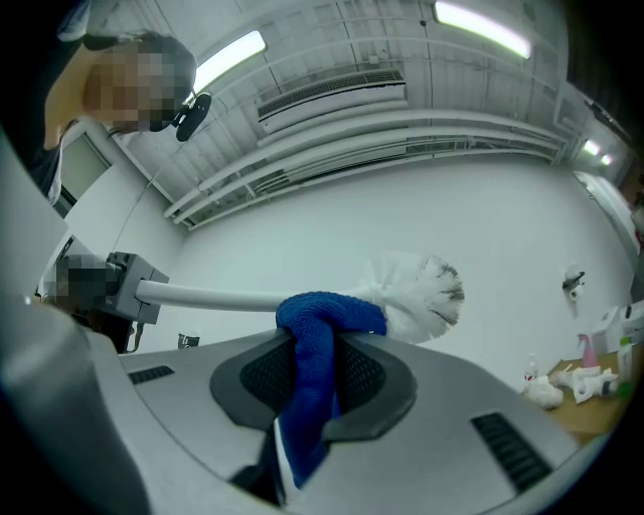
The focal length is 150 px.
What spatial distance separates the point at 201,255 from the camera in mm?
1511

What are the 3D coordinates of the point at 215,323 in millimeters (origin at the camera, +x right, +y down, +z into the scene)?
(-790, 531, 956)

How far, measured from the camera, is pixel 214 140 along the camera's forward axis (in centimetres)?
124.5

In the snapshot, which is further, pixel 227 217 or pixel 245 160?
pixel 227 217

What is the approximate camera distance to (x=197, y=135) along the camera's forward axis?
1.13 metres

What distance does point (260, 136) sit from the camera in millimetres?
1333

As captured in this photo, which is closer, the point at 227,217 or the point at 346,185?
the point at 346,185

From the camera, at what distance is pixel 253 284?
1.06 m

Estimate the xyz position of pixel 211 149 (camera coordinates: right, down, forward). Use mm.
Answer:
(-1248, -1199, 1319)

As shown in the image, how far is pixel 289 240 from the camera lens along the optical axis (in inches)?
46.64

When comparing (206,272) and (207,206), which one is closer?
(206,272)

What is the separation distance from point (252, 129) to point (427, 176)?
180.6 centimetres

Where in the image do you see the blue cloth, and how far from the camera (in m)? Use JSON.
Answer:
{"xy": [327, 317], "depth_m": 0.092}

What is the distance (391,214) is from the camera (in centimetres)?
102.3

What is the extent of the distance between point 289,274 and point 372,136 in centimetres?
130.0

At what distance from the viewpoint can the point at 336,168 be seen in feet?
4.67

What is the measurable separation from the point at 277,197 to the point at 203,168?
3.539 feet

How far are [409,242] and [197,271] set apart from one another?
1974 mm
